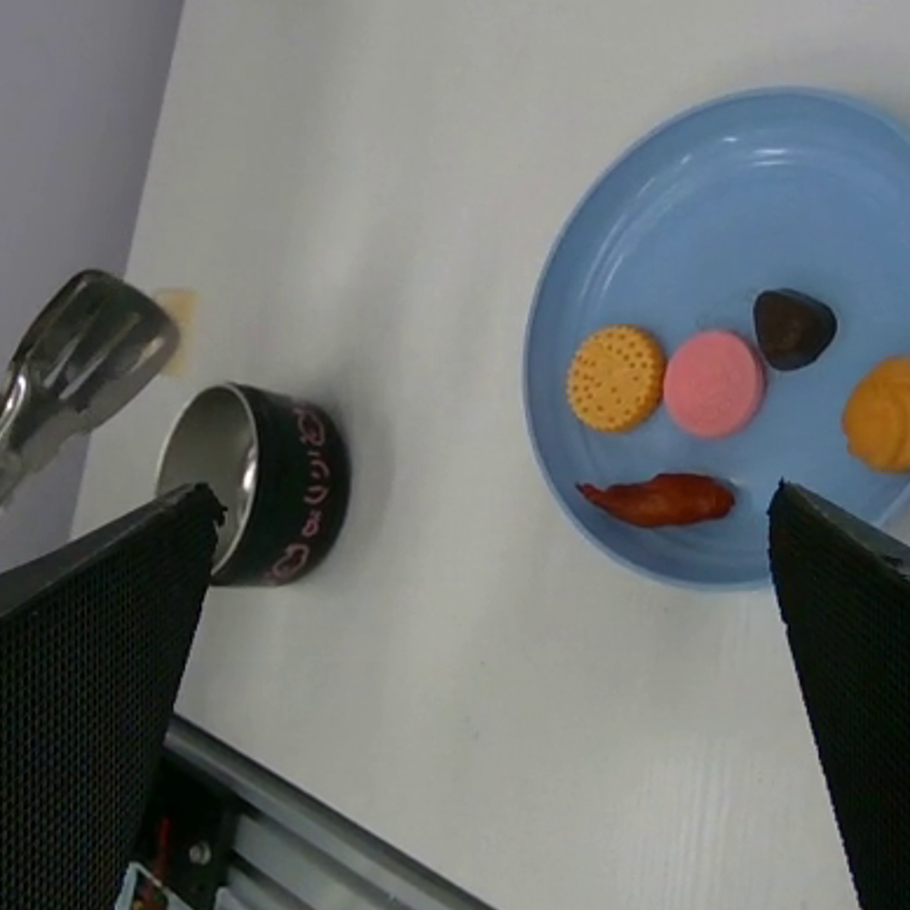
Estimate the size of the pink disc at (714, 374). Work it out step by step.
Physical size ≈ 4.3 cm
Edge pixels: (714, 331), (714, 437)
Size in the image = 437 - 331 = 106 px
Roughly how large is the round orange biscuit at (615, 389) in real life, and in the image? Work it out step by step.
Physical size ≈ 4.6 cm
Edge pixels: (615, 327), (615, 430)
Size in the image = 430 - 327 = 103 px
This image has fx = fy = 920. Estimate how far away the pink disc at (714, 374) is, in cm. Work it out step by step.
Depth = focal length × physical size / size in the image = 920 × 4.3 / 106 = 37.3 cm
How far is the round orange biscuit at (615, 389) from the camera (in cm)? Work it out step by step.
Depth = focal length × physical size / size in the image = 920 × 4.6 / 103 = 41.1 cm
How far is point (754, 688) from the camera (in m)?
0.346
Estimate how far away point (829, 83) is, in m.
0.375
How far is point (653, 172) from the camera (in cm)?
40.7
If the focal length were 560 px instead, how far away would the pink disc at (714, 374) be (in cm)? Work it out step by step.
Depth = focal length × physical size / size in the image = 560 × 4.3 / 106 = 22.7 cm
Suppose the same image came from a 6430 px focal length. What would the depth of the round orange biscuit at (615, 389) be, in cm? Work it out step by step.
Depth = focal length × physical size / size in the image = 6430 × 4.6 / 103 = 287.2 cm
